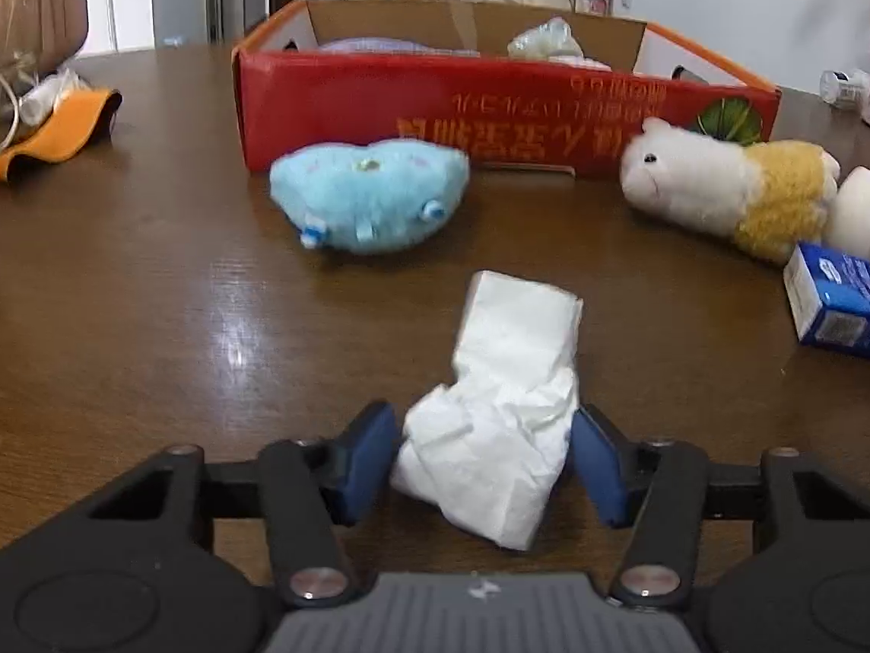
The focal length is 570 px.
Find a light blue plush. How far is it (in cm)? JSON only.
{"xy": [368, 196], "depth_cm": 22.4}
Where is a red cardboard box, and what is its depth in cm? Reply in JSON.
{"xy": [490, 113], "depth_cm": 29.5}
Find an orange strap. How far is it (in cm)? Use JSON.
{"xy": [49, 135], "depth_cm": 31.3}
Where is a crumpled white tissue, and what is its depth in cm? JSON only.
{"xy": [505, 402], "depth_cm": 14.6}
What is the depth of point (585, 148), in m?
0.32
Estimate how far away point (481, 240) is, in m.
0.26
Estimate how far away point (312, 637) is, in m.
0.05
